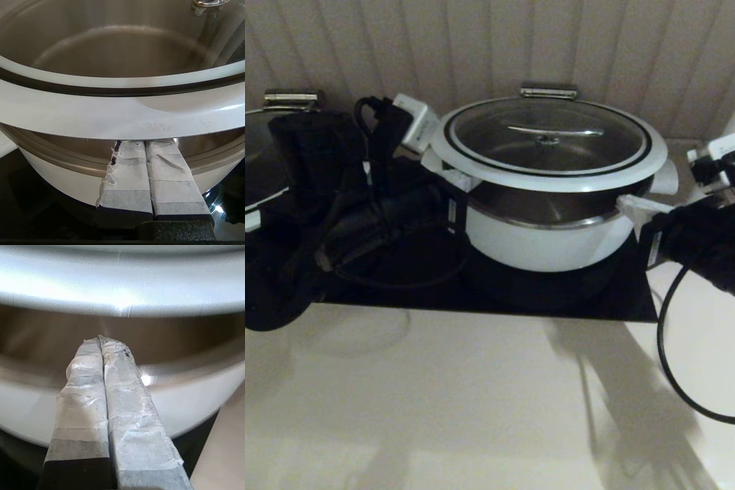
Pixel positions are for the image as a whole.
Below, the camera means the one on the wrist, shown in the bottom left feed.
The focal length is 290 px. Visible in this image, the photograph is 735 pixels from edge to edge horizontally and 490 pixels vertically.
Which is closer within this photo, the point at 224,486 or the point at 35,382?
the point at 35,382

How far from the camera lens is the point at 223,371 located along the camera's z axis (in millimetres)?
159

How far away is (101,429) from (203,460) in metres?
0.178

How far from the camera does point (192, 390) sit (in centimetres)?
16.4

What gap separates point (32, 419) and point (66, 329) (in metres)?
0.144

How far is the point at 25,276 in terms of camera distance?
9.9cm

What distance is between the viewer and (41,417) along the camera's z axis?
17.6cm

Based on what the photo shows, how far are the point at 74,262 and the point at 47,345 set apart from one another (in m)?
0.197

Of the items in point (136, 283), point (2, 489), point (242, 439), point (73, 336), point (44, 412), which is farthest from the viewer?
point (73, 336)

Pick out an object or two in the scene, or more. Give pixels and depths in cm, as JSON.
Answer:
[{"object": "lid", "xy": [58, 283], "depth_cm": 10.0}]

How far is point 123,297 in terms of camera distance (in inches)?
4.06

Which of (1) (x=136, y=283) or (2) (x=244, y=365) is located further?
(2) (x=244, y=365)

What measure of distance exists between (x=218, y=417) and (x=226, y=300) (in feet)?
0.558

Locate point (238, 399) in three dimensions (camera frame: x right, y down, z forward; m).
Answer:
(0.103, 0.028, 0.278)

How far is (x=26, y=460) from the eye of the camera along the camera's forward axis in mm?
222

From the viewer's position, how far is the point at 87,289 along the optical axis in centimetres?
10.1

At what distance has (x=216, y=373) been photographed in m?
0.157

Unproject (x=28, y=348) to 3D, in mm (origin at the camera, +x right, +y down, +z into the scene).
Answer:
(-97, -20, 286)
